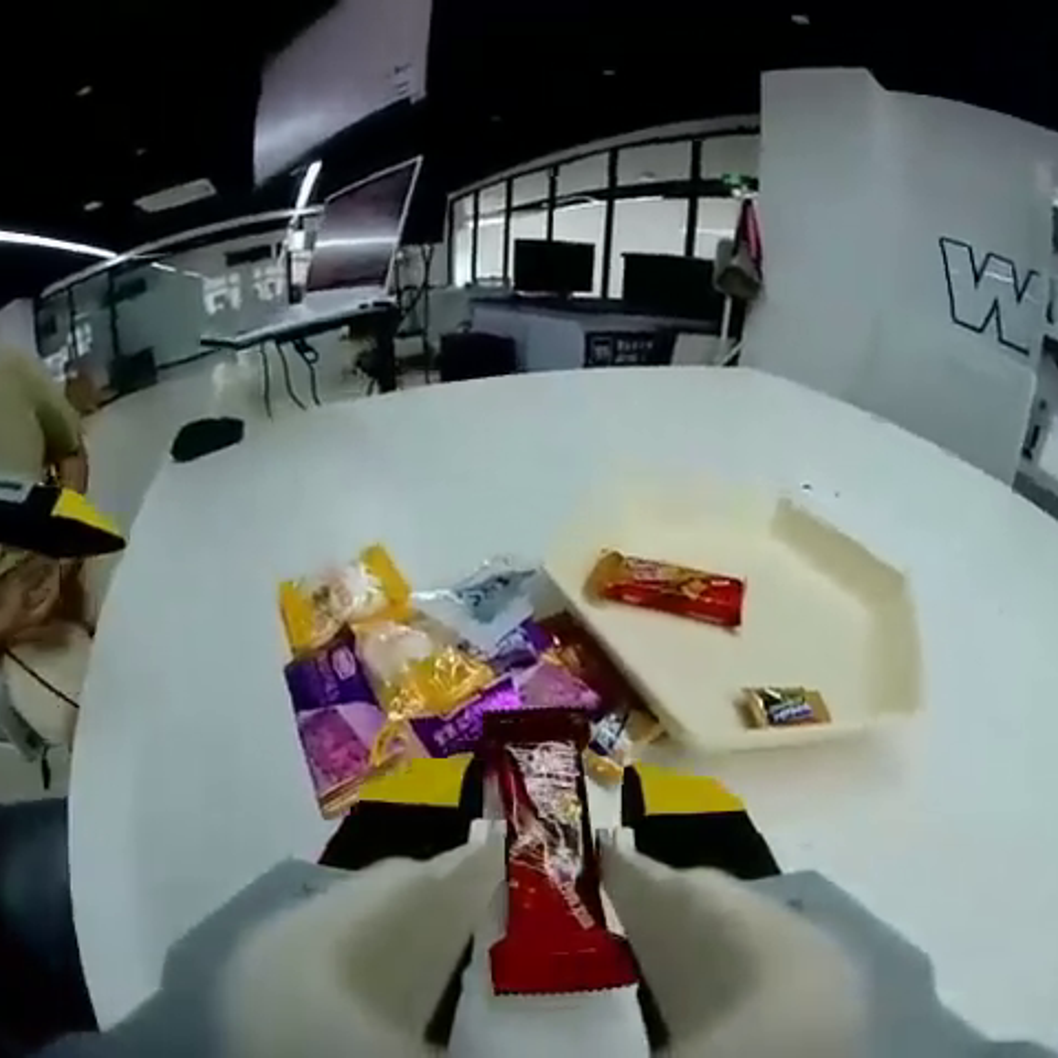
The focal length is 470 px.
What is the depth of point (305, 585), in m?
0.234
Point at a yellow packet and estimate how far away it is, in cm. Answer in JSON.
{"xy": [364, 589], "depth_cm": 22.9}
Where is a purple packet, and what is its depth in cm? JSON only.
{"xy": [446, 737], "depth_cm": 16.4}
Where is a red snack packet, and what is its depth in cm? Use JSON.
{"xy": [638, 583], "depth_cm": 24.0}
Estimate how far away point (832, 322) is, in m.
1.886
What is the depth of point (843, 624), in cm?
23.3
